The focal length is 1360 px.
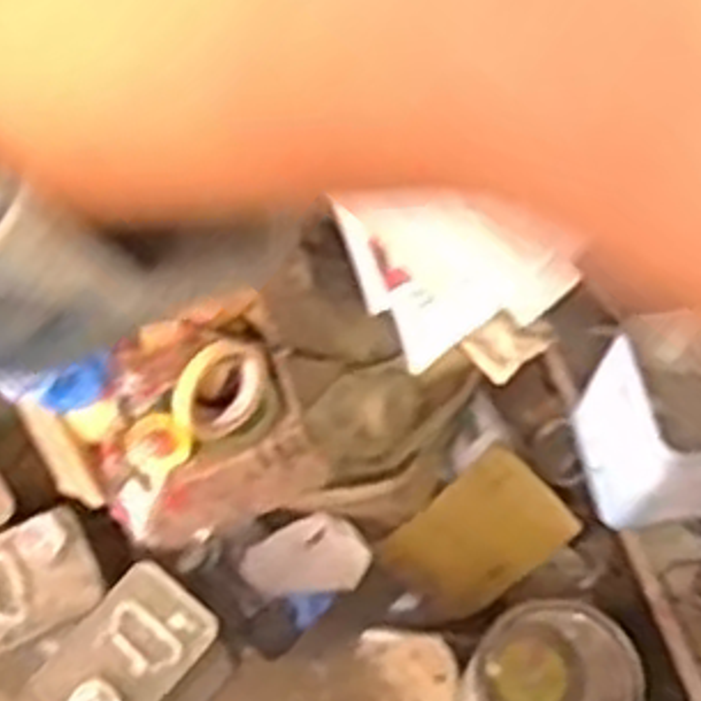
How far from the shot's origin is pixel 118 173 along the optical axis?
0.592 ft

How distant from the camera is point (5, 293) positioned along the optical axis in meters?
0.209

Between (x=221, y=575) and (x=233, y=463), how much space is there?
0.267 meters

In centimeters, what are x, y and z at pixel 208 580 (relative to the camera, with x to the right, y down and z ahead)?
(-15.6, 25.1, 149.2)

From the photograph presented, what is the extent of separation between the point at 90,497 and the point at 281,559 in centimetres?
28.4

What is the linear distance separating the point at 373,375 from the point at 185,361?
10.17 inches

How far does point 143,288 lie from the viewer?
0.699 feet

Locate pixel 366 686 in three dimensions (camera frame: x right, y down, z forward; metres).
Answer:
(0.016, 0.359, 1.470)

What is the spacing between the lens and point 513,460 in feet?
4.905

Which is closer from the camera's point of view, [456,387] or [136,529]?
[136,529]

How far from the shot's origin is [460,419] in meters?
1.486

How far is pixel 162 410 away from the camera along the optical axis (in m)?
1.233

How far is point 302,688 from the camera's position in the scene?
4.836 ft

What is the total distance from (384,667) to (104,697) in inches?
14.33

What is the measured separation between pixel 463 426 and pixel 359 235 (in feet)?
1.224

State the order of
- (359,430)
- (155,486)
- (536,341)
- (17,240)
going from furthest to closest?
(359,430)
(155,486)
(536,341)
(17,240)

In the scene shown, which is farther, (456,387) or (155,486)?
(456,387)

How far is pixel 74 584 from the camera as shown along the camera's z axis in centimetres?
129.0

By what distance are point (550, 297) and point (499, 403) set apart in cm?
48.5

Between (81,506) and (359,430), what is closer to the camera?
(81,506)

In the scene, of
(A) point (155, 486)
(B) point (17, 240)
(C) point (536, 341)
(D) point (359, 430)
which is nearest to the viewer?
(B) point (17, 240)

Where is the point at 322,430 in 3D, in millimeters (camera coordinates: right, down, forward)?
(-29, 83, 1412)

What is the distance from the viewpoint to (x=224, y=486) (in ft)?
4.163
